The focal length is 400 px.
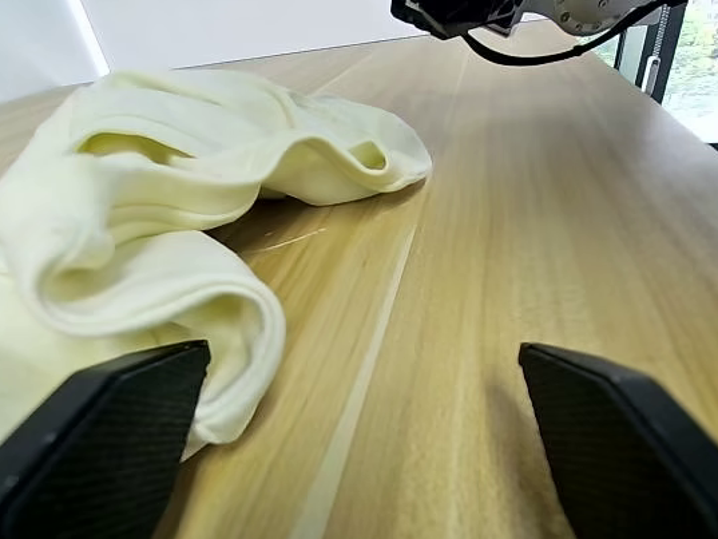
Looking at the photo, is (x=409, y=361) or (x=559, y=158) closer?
(x=409, y=361)

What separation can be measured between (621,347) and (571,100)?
256 mm

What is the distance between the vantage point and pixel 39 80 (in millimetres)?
769

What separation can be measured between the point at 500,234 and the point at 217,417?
5.23 inches

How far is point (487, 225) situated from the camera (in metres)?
0.182

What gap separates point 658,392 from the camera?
0.064 m

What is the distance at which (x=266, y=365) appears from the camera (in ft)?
0.327

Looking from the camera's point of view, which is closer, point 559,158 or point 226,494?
point 226,494

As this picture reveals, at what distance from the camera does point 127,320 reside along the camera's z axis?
0.092 m

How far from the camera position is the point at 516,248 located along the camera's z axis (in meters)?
0.163

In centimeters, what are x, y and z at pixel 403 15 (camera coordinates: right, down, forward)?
(2.5, -14.1, 24.0)

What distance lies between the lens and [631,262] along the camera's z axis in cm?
14.6

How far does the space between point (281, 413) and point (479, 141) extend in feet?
0.748

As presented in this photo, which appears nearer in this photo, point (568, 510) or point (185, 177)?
point (568, 510)

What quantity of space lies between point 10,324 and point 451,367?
0.114 m

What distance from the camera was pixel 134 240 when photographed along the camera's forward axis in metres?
0.117

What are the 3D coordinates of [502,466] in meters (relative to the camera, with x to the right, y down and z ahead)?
(0.033, 0.045, 0.089)

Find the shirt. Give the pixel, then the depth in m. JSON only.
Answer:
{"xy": [151, 185], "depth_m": 0.120}
